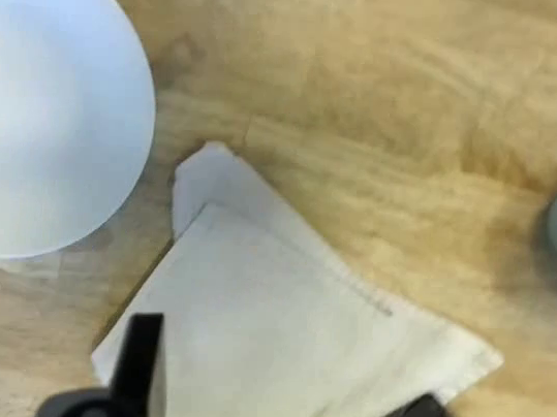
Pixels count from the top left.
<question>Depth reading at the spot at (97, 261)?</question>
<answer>43.8 centimetres.</answer>
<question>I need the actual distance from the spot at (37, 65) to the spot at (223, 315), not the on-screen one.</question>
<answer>17.6 centimetres.</answer>
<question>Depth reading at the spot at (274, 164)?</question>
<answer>43.0 centimetres.</answer>
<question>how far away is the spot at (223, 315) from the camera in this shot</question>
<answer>44.9 centimetres.</answer>
